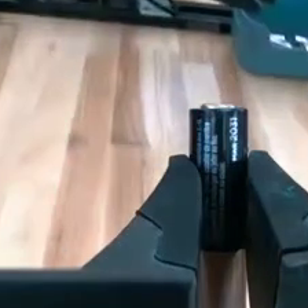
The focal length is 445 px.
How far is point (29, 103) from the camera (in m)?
0.501
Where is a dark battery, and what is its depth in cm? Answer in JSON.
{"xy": [217, 143], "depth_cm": 10.0}
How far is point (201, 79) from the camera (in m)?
0.593
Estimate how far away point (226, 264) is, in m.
0.082
